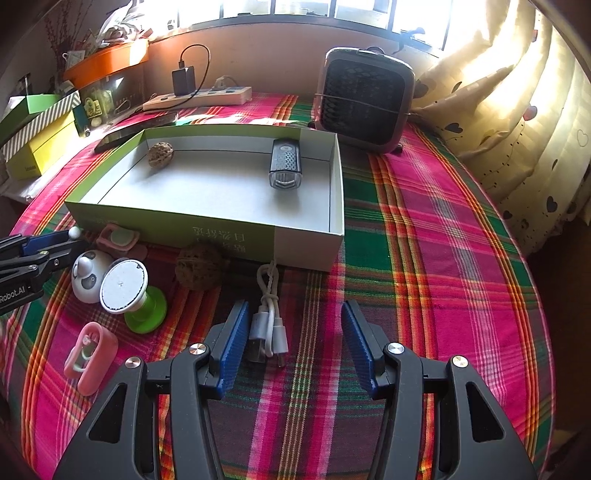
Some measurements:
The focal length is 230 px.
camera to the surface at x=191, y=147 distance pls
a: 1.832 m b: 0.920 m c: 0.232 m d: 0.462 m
c

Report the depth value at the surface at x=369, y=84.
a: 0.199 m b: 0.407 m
a

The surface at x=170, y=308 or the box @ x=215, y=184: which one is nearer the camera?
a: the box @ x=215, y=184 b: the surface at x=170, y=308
b

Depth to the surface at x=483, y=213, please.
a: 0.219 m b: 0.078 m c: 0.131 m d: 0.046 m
a

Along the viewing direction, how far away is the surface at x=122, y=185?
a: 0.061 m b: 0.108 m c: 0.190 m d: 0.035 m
c

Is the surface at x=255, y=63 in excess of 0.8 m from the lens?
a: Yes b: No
b

